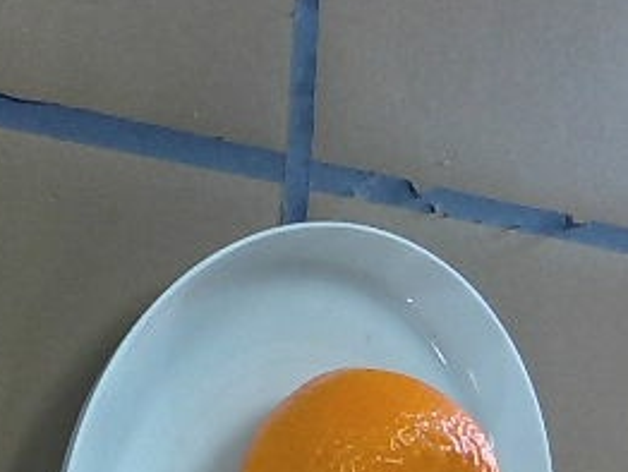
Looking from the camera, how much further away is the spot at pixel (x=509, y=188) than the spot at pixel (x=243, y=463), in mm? 99
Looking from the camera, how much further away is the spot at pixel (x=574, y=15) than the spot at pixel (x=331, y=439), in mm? 142
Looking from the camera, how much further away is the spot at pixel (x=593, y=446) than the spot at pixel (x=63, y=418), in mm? 136
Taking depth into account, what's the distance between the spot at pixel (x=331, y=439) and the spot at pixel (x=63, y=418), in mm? 73
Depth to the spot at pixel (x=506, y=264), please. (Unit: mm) 411
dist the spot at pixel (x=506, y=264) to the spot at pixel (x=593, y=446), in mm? 81
